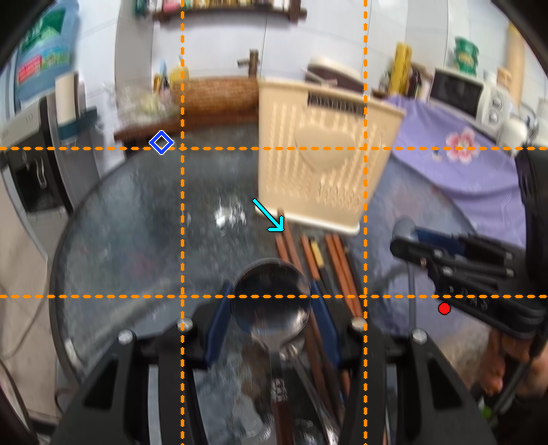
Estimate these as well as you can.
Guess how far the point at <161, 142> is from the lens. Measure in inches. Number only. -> 17.6
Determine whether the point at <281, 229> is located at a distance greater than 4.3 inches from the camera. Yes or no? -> yes
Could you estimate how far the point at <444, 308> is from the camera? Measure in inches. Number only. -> 6.7
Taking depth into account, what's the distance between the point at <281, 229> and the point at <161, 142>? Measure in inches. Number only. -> 16.6
